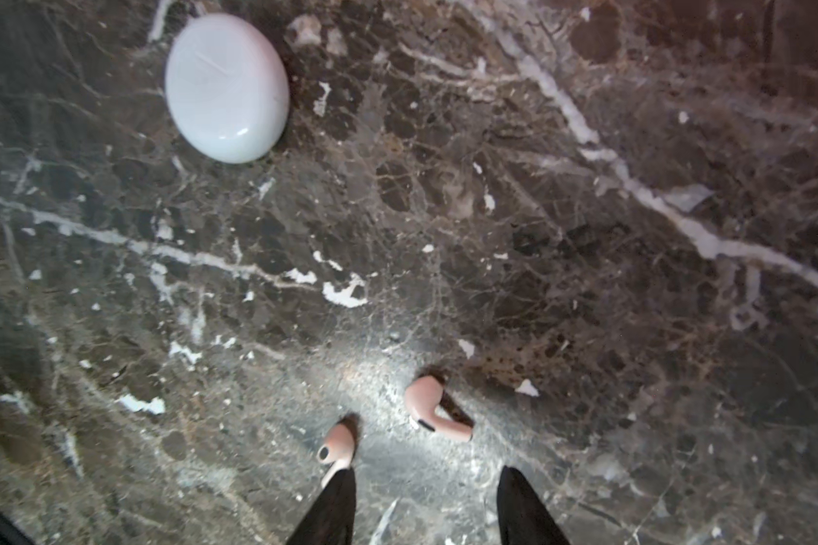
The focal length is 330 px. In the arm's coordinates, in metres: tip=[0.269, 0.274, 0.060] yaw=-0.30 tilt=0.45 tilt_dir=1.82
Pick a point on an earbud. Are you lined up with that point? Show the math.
Earbud: pixel (425, 391)
Spot straight below the gripper: (443, 428)
Offset right in the image ~ -0.007 m
Offset up in the image ~ 0.012 m
Image right, in the arm's axes = (cos(yaw), sin(yaw)) = (cos(-0.30), sin(-0.30)) = (0.955, -0.296)
Image up, in the arm's axes = (-sin(yaw), cos(yaw)) = (0.296, 0.955)
Move = offset right * image right + offset up * image up = -0.007 * (0.955, -0.296) + 0.012 * (0.296, 0.955) = (-0.003, 0.014) m
Target = tip + move = (0.269, 0.274) + (-0.003, 0.014) = (0.266, 0.288) m
Length of the move = sqrt((-0.003)**2 + 0.014**2) = 0.014 m
Lined up (within 0.02 m)? 0.014 < 0.02, so yes
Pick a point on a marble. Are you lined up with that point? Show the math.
Marble: pixel (200, 307)
Spot straight below the gripper: (443, 428)
Offset right in the image ~ -0.123 m
Offset up in the image ~ 0.043 m
Image right, in the arm's axes = (cos(yaw), sin(yaw)) = (cos(-0.30), sin(-0.30)) = (0.955, -0.296)
Image up, in the arm's axes = (-sin(yaw), cos(yaw)) = (0.296, 0.955)
Move = offset right * image right + offset up * image up = -0.123 * (0.955, -0.296) + 0.043 * (0.296, 0.955) = (-0.105, 0.077) m
Target = tip + move = (0.269, 0.274) + (-0.105, 0.077) = (0.164, 0.351) m
Length of the move = sqrt((-0.105)**2 + 0.077**2) = 0.130 m
Lined up (within 0.02 m)? 0.130 >= 0.02, so no
